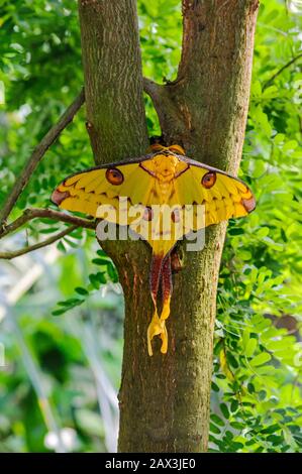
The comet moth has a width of 19.3 centimetres.
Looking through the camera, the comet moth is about 100.7 centimetres away.
